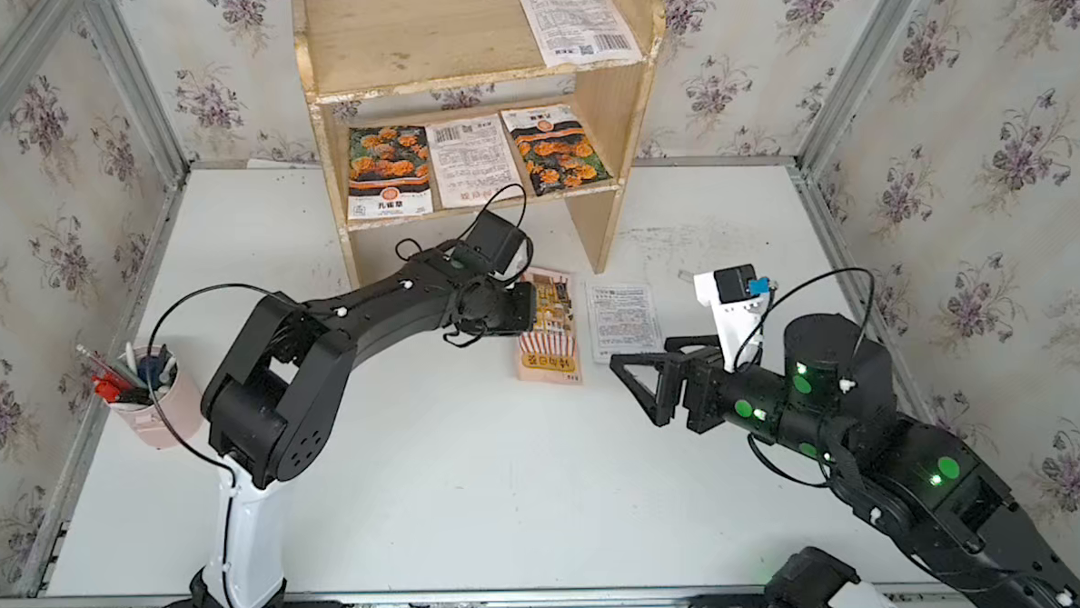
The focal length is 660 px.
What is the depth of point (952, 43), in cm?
93.6
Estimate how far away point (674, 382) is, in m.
0.57
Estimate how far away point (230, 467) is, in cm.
55.3
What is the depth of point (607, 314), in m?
1.02
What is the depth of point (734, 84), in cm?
116.8
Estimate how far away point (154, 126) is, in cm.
116.9
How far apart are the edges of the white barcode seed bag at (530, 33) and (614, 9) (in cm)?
11.1
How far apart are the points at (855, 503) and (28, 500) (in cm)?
94.1
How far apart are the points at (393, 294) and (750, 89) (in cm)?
83.9
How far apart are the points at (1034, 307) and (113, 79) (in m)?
1.34
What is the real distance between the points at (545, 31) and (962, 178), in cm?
62.5
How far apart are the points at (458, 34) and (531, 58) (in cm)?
9.4
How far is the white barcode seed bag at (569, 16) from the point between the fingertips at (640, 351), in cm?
39.3
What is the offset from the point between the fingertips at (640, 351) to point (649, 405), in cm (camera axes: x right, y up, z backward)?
-1.3, -3.3, 8.3
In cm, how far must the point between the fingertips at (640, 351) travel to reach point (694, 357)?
10.1
